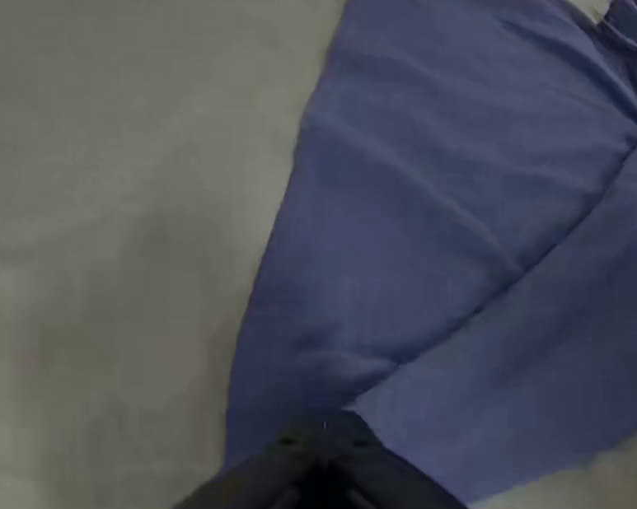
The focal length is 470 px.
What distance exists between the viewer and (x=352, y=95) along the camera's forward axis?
0.25 meters

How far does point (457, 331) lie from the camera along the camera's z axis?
202mm

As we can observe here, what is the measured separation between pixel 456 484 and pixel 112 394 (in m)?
0.14

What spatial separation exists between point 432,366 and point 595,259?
11.8 cm

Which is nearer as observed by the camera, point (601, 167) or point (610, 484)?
point (610, 484)

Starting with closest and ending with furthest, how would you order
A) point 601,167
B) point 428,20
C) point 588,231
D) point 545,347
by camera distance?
point 545,347 < point 588,231 < point 601,167 < point 428,20

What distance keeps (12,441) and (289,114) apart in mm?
206

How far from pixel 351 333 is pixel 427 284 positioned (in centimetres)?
4.4

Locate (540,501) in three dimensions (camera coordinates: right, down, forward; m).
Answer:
(0.099, 0.114, 0.179)

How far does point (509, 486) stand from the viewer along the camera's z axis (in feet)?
0.59

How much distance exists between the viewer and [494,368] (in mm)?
196

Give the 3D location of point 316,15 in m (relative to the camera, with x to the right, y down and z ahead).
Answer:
(-0.002, -0.160, 0.286)

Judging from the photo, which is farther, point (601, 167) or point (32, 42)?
point (601, 167)

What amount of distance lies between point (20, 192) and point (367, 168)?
0.568ft

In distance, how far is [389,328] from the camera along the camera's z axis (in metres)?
0.20

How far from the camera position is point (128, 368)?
0.571 feet

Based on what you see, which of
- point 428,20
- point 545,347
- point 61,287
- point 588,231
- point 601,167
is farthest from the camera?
point 428,20

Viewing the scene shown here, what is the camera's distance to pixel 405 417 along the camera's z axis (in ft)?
0.59

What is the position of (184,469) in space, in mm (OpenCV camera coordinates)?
(-51, 82, 162)

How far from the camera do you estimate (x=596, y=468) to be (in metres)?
0.19

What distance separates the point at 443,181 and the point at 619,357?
13.4cm

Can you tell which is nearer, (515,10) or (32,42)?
(32,42)

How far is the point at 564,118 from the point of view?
281mm
